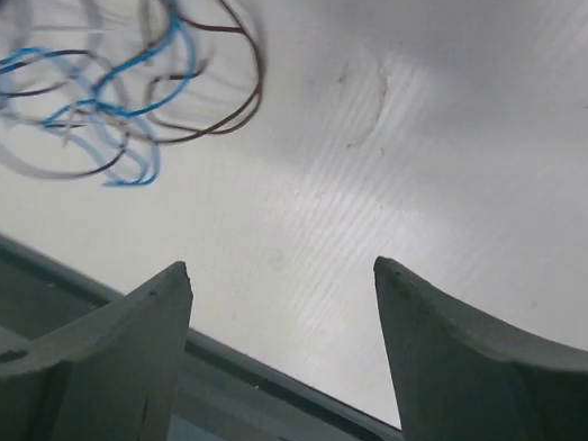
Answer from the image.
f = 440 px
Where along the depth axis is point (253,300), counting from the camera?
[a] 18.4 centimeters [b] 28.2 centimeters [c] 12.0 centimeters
[b] 28.2 centimeters

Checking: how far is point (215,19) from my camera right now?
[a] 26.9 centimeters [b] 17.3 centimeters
[b] 17.3 centimeters

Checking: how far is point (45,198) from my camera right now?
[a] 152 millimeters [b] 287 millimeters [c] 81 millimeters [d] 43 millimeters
[b] 287 millimeters

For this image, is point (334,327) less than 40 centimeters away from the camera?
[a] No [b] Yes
[b] Yes

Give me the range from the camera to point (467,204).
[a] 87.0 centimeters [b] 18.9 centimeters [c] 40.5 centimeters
[b] 18.9 centimeters

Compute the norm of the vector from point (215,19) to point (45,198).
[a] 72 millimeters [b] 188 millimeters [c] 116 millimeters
[b] 188 millimeters

